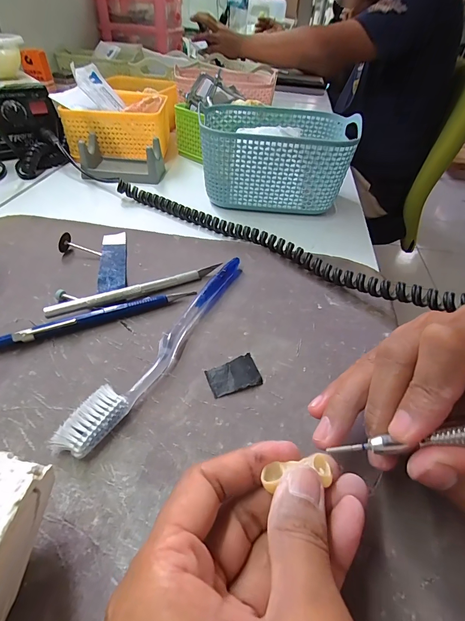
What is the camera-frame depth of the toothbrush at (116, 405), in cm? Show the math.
Edge pixels: (239, 260), (55, 452)
Actual span across the view: about 17.8 cm
Span in the image = sqrt((239 - 55)^2 + (452 - 260)^2) = 266 px
Focal length: about 320 px
Depth = focal length * actual span / span in the image = 320 * 17.8 / 266 = 21.4 cm
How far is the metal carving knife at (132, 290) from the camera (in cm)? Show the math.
Edge pixels: (43, 311), (217, 267)
Actual span across the view: about 13.7 cm
Span in the image = sqrt((217 - 43)^2 + (311 - 267)^2) = 179 px
Depth = focal length * actual span / span in the image = 320 * 13.7 / 179 = 24.5 cm
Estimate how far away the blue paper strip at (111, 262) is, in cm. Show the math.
Edge pixels: (112, 234), (111, 290)
Actual span across the view: about 4.8 cm
Span in the image = sqrt((112 - 111)^2 + (290 - 234)^2) = 56 px
Depth = focal length * actual span / span in the image = 320 * 4.8 / 56 = 27.4 cm
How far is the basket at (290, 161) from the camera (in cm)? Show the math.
Edge pixels: (198, 119), (362, 133)
Actual span across the view: about 19.2 cm
Span in the image = sqrt((362 - 198)^2 + (133 - 119)^2) = 165 px
Depth = focal length * actual span / span in the image = 320 * 19.2 / 165 = 37.2 cm
